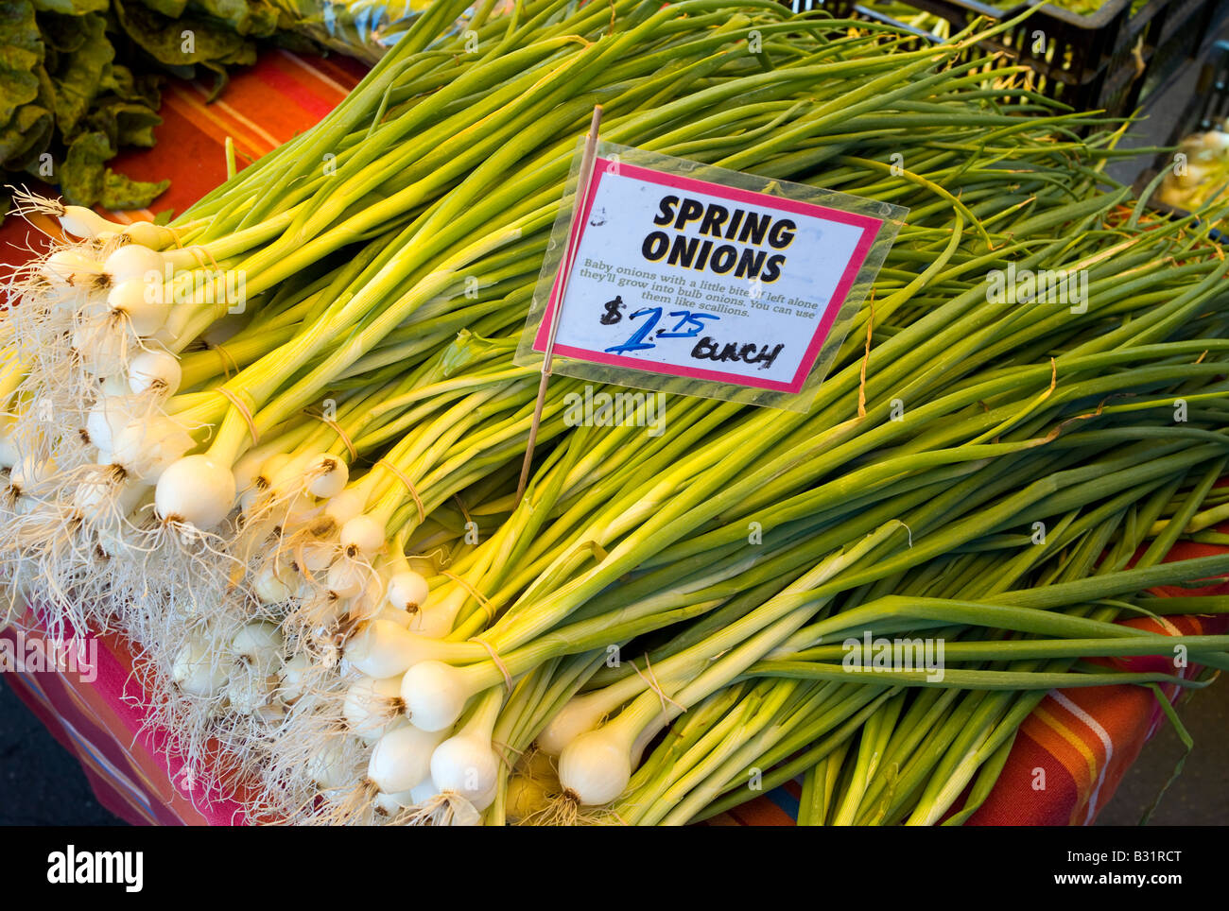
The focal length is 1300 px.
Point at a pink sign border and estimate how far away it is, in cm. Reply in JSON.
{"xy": [735, 197], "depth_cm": 64.4}
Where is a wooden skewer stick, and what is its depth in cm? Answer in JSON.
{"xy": [564, 288], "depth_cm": 66.3}
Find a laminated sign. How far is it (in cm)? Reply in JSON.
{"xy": [704, 279], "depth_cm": 67.1}
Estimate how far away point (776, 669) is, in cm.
71.9
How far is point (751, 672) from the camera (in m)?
0.725
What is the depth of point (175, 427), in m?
0.672
